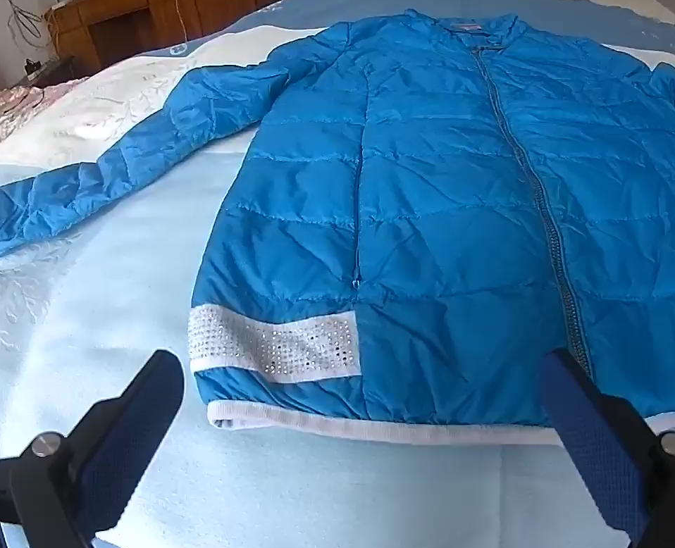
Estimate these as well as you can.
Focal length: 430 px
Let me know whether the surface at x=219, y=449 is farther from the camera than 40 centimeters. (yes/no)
no
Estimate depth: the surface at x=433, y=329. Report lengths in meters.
0.242 meters
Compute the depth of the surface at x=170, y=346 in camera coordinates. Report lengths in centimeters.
28.2 centimeters
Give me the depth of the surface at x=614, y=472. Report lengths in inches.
2.5 inches
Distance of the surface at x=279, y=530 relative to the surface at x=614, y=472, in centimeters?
18.7 centimeters
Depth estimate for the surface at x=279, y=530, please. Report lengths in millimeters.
200 millimeters
